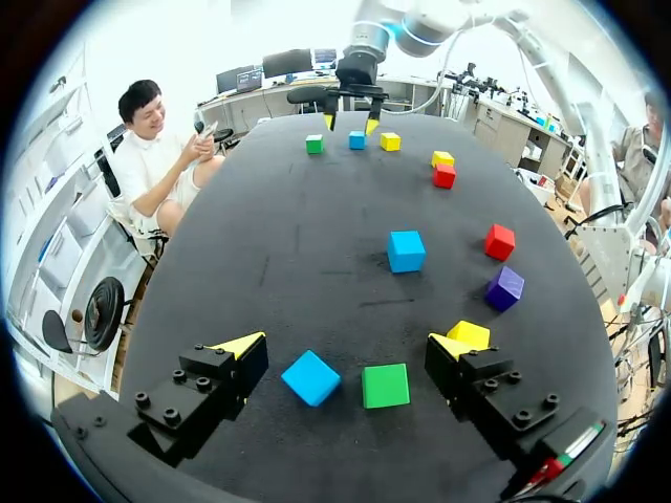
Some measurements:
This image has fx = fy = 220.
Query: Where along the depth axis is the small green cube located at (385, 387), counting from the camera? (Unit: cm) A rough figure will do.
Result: 13
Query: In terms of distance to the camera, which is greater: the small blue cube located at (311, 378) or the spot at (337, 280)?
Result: spot at (337, 280)
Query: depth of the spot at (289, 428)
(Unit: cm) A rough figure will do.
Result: 13
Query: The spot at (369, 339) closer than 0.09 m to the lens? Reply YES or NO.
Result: NO
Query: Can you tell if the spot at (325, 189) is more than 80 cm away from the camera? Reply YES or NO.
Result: NO
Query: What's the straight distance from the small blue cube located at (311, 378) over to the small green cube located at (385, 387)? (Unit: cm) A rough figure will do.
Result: 5
